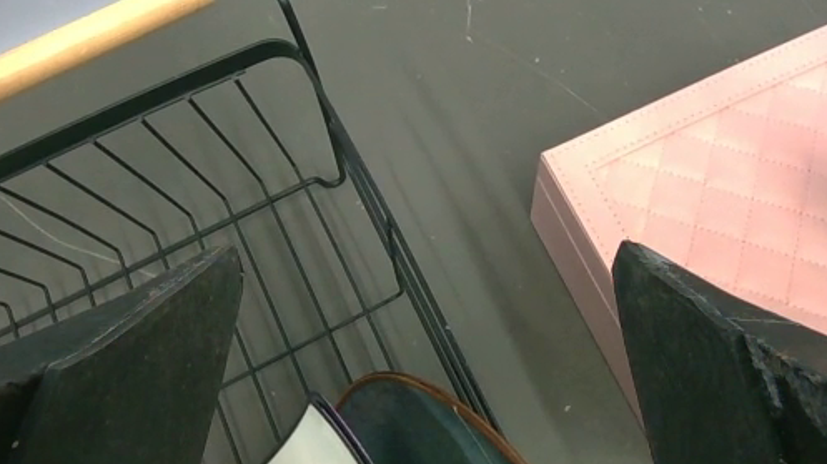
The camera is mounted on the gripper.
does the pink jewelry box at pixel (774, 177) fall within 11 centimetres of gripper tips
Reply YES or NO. NO
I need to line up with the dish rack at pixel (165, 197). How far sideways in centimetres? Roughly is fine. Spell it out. left: seventeen centimetres
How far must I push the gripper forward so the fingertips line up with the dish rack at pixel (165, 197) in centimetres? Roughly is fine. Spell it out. eighteen centimetres
